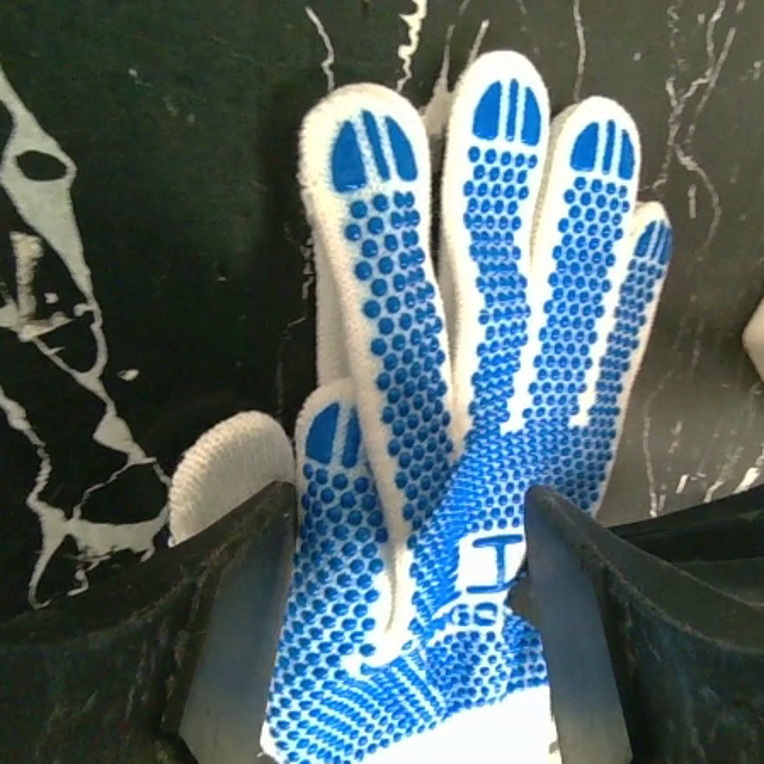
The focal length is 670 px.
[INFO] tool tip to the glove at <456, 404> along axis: 0.020 metres
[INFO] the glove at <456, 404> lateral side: Right
